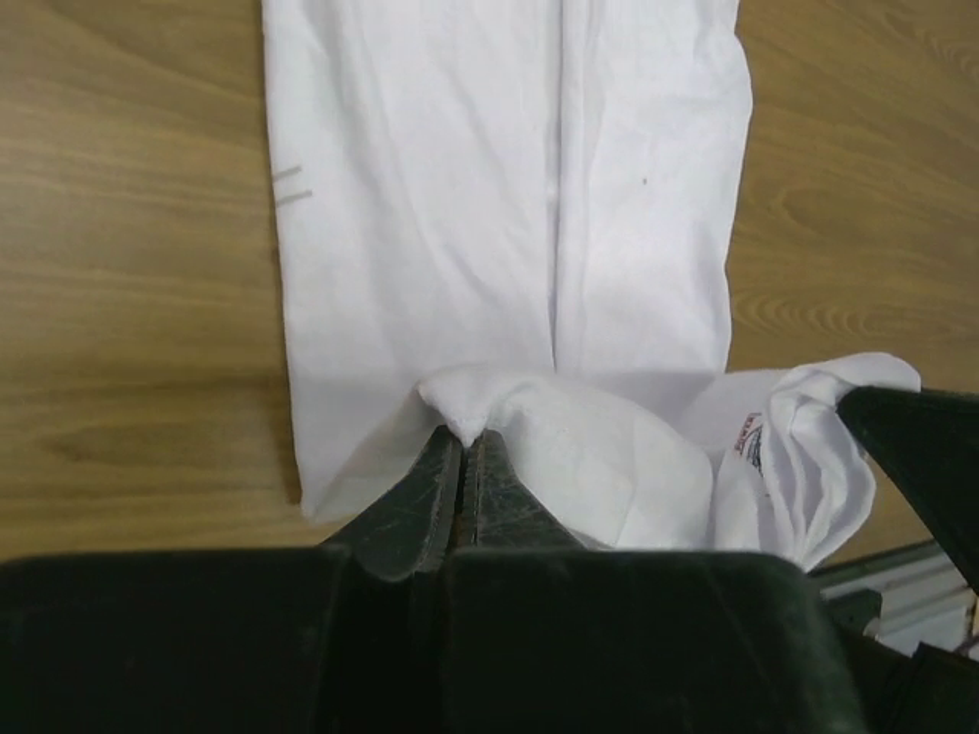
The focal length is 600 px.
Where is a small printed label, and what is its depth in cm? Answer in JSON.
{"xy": [750, 439], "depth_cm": 20.7}
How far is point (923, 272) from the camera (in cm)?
48.4
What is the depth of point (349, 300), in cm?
23.4
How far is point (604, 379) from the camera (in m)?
0.305
